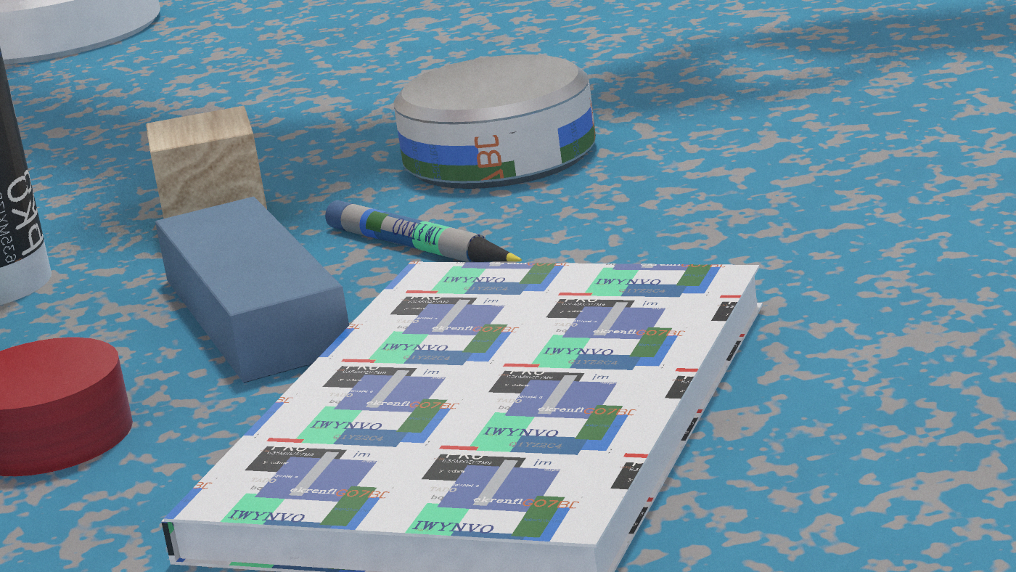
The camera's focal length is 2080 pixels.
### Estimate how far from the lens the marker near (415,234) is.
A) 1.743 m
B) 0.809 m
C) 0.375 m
B)

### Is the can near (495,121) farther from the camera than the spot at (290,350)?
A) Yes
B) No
A)

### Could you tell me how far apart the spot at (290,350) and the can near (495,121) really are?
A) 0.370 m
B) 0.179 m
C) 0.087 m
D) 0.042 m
B)

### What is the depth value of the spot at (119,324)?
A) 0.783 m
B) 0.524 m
A)

